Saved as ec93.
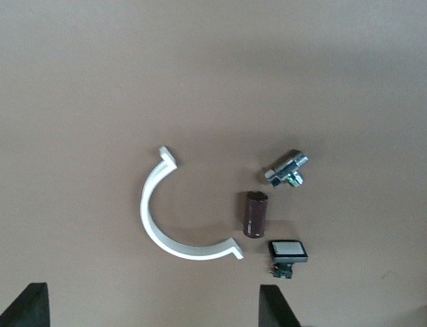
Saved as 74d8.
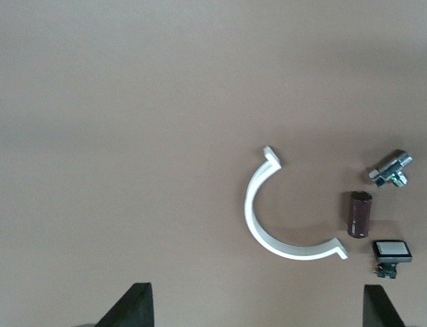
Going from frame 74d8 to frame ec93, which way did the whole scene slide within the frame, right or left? left
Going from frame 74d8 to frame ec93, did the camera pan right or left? right
